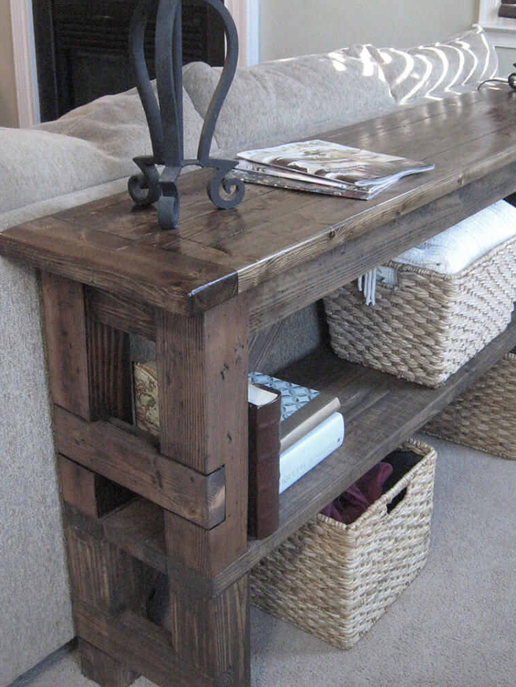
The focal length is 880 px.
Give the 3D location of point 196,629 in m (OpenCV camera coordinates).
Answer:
(-0.09, 0.41, 1.30)

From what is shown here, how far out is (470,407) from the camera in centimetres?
215

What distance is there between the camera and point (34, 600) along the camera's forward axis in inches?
57.5

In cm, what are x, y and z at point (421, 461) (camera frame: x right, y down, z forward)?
(31, 22, 167)

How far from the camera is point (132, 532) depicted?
134 centimetres

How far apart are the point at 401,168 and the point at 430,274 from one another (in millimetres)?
237

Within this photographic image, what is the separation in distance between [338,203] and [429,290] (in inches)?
14.5

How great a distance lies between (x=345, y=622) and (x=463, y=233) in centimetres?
76

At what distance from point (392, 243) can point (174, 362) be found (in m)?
0.48

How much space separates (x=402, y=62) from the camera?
7.40 feet

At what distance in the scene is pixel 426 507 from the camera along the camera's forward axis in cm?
170

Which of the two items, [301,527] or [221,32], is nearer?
[301,527]

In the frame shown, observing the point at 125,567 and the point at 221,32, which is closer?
the point at 125,567

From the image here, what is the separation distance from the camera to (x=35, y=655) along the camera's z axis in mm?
1503

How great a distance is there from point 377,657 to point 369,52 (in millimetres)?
1478

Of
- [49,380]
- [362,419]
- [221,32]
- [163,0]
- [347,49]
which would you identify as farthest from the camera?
[221,32]

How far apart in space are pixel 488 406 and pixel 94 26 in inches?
113

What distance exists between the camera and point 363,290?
1679 millimetres

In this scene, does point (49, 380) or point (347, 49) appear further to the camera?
point (347, 49)

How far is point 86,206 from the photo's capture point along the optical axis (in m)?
1.30

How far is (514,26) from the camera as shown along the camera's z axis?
2.87 meters

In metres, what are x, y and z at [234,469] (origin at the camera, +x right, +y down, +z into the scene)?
(-0.03, 0.17, 1.21)

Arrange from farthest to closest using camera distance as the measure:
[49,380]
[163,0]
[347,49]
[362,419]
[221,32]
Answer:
[221,32]
[347,49]
[362,419]
[49,380]
[163,0]
